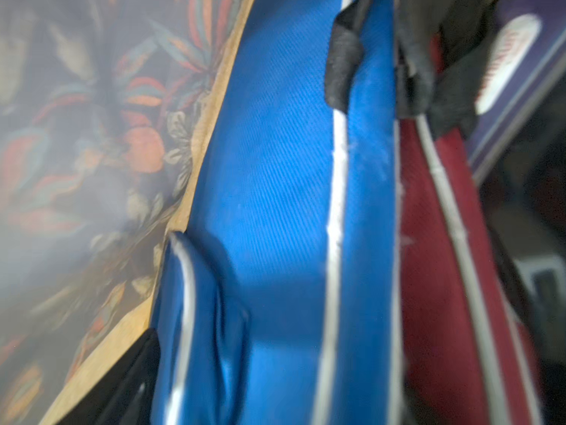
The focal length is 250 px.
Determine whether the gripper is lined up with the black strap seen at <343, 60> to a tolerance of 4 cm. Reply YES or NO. NO
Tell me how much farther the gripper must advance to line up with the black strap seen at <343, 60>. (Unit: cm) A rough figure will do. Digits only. 3
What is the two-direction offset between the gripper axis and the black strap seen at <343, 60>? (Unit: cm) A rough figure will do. right: 3, up: 9
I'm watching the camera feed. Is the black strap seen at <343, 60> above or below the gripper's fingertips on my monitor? above
